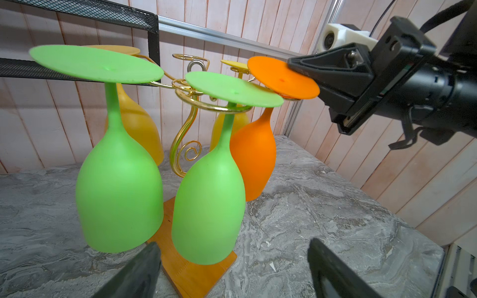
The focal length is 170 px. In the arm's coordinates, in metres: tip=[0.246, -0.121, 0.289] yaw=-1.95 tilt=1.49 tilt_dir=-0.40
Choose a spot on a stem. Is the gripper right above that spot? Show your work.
Stem: pixel (115, 122)
Going straight down, the gripper lands: below the picture
Gap right in the picture ≈ -0.108 m
Gap up in the picture ≈ 0.081 m
Picture right, in the arm's axes = (cos(yaw), sin(yaw)) = (cos(-1.95), sin(-1.95)) = (-0.370, -0.929)
Picture up, in the arm's axes = (-sin(yaw), cos(yaw)) = (0.929, -0.370)
Move = gap right · picture right + gap up · picture up = -0.108 · (-0.370, -0.929) + 0.081 · (0.929, -0.370) = (0.115, 0.070) m
Goal = tip + move = (0.246, -0.121) + (0.115, 0.070) = (0.361, -0.051) m
Distance to move = √(0.115² + 0.070²) = 0.135 m
Lined up (within 0.02 m)? 0.135 ≥ 0.02, so no
